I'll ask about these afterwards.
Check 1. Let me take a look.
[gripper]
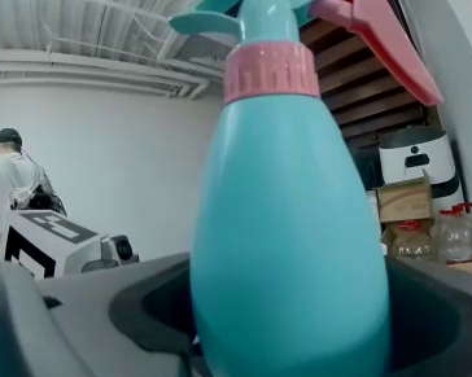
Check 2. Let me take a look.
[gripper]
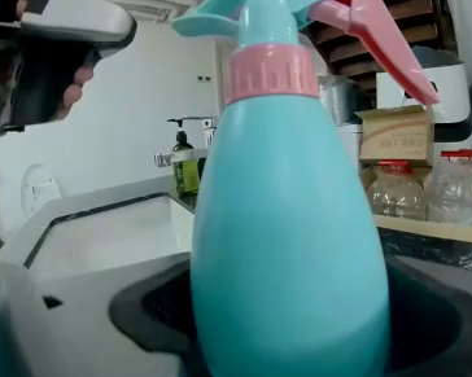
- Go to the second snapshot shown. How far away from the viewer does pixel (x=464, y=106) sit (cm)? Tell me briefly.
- Roughly 44 centimetres.
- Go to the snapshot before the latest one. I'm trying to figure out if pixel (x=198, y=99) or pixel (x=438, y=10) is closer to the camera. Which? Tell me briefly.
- Pixel (x=438, y=10) is the nearer one.
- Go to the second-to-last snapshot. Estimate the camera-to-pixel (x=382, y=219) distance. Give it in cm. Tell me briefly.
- About 94 centimetres.
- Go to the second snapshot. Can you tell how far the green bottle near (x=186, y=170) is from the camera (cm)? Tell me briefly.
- 51 centimetres or so.
